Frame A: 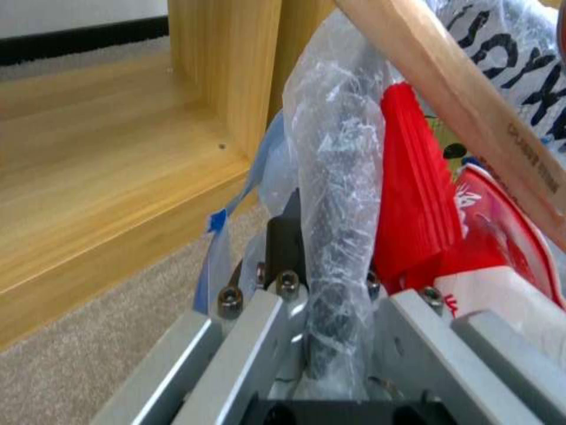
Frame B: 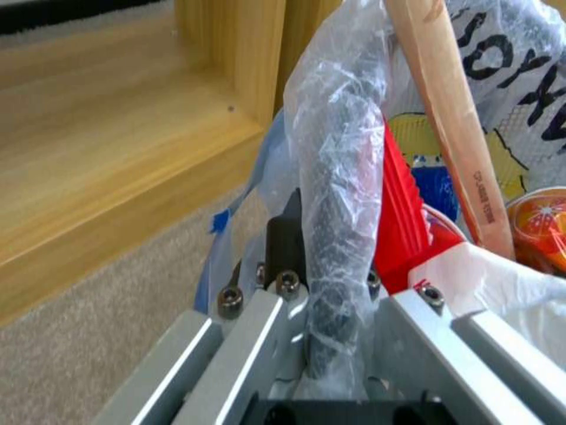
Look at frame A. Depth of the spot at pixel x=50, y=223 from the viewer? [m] 0.437 m
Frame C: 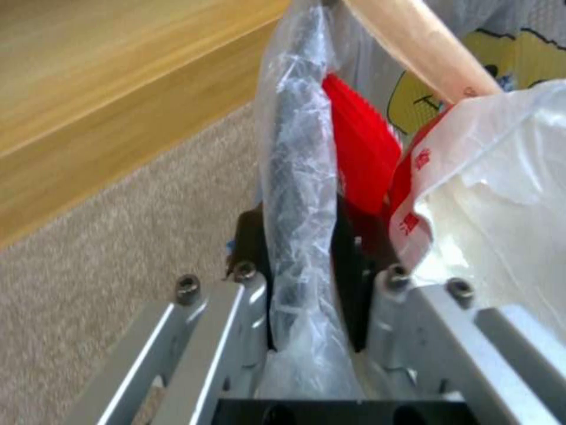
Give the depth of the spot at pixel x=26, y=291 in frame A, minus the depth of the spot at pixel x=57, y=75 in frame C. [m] 0.074 m
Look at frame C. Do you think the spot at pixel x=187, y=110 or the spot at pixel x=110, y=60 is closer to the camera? the spot at pixel x=110, y=60
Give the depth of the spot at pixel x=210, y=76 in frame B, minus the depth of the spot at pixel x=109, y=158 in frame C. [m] 0.272 m
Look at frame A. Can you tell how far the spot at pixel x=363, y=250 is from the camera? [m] 0.104 m
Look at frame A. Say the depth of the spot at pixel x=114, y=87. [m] 0.639 m
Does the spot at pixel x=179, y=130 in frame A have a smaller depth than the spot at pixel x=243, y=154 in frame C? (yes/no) no
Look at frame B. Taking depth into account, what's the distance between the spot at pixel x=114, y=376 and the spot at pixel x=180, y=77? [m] 0.438 m
